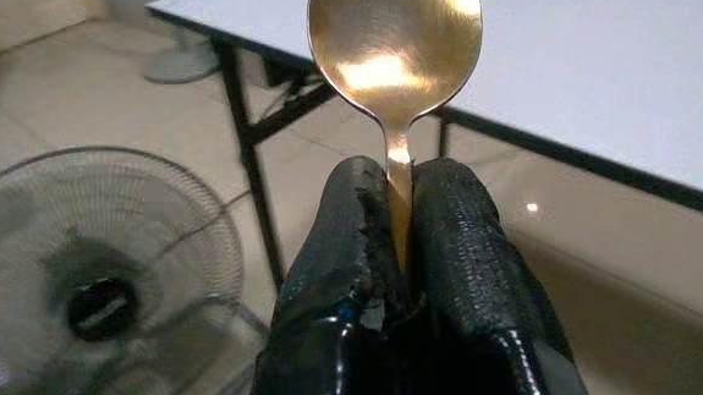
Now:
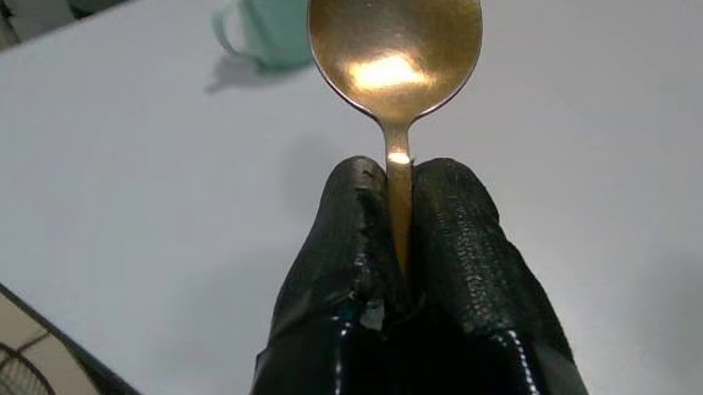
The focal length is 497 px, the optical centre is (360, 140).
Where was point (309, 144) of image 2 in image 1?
hidden
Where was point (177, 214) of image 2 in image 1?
hidden
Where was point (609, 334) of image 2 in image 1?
[685, 77]
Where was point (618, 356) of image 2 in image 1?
[689, 84]
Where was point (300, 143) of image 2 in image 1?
hidden
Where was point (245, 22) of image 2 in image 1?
out of view
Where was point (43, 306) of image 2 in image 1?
hidden
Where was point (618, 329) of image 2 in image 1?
[691, 75]
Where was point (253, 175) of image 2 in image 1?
hidden
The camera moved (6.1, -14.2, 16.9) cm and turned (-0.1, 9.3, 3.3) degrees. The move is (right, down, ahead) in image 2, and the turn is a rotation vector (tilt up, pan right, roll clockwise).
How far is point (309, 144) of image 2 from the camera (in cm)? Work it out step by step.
Match in image 1: hidden, so can't triangulate
Depth by eye ≈ 33.5 cm
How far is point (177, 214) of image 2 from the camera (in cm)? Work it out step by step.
Match in image 1: hidden, so can't triangulate
Depth by eye ≈ 28.8 cm
